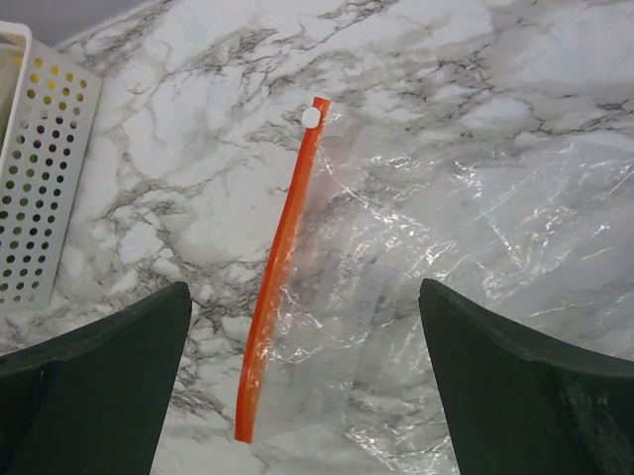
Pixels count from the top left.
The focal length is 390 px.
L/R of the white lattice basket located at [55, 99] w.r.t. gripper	left
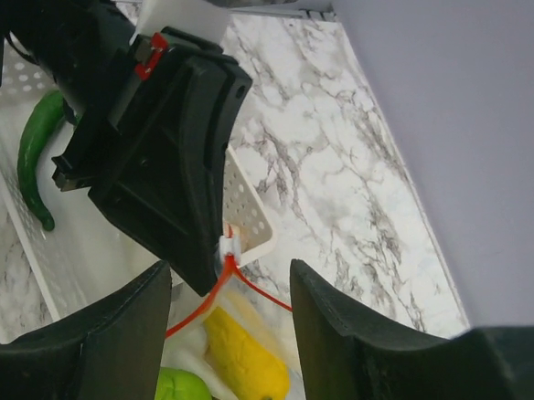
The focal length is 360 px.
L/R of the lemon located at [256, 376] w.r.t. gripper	right
